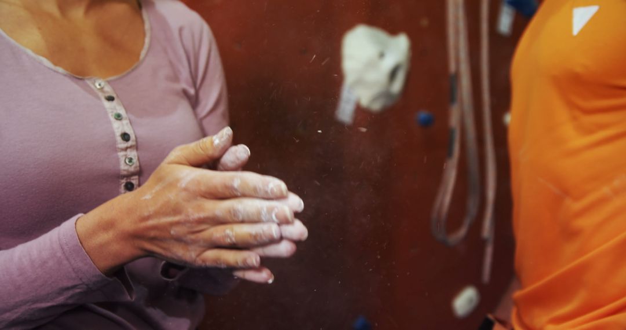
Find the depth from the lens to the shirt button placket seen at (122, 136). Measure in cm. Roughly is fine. 74
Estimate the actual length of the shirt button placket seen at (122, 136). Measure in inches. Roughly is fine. 5
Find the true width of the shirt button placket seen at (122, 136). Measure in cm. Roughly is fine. 2
